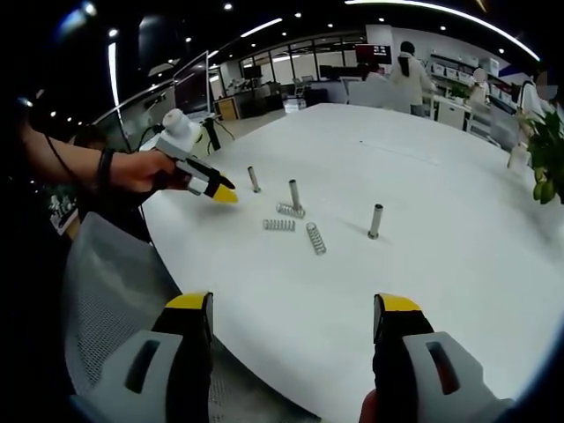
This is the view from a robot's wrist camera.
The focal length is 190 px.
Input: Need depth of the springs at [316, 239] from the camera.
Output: ~26.7cm
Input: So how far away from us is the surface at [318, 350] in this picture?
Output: ~16.0cm
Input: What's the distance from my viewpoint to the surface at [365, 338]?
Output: ~15.9cm
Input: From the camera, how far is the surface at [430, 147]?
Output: ~45.0cm
